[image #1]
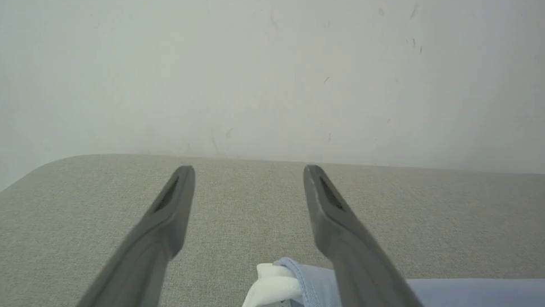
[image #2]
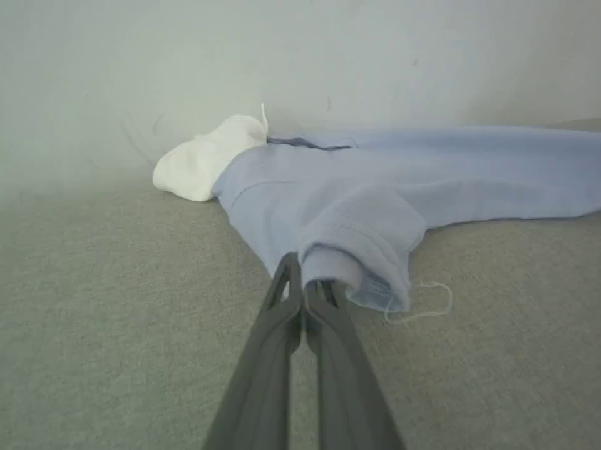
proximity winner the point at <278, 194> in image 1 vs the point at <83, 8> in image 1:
point at <278, 194> in image 1
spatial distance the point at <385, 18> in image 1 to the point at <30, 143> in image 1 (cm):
85
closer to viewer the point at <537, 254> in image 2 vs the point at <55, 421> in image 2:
point at <55, 421> in image 2
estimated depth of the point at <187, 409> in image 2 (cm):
16
